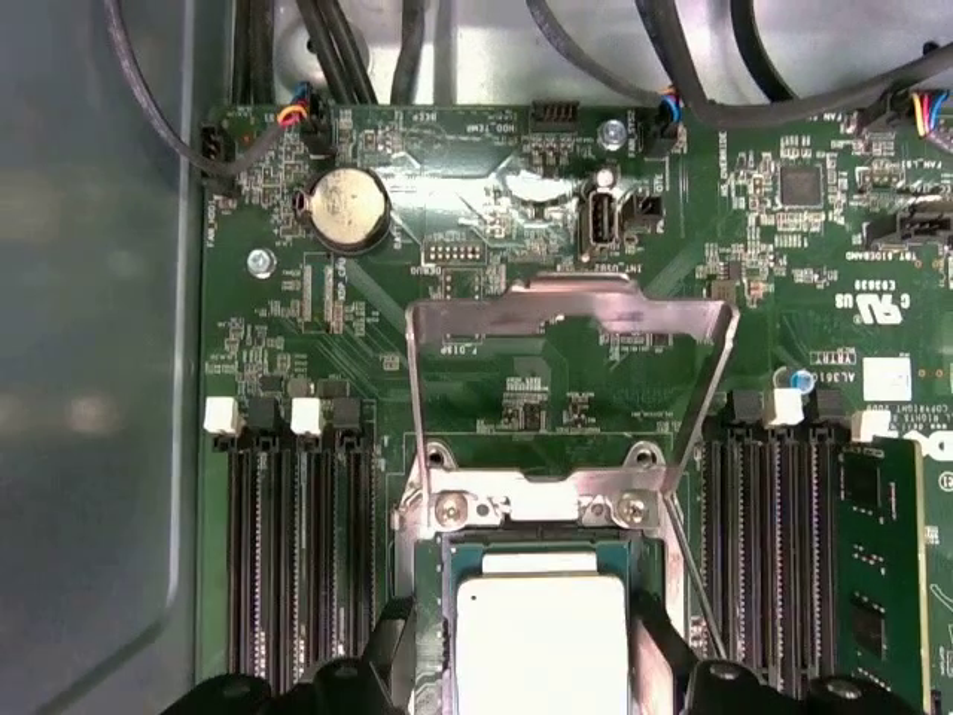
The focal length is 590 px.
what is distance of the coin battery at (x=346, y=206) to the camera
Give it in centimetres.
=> Around 15.4 centimetres.
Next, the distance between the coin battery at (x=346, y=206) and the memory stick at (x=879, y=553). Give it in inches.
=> ~6.1 inches
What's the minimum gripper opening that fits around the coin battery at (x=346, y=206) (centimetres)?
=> I'd say 2.3 centimetres.
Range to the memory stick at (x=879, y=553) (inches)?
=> It's roughly 5.3 inches from the lens.
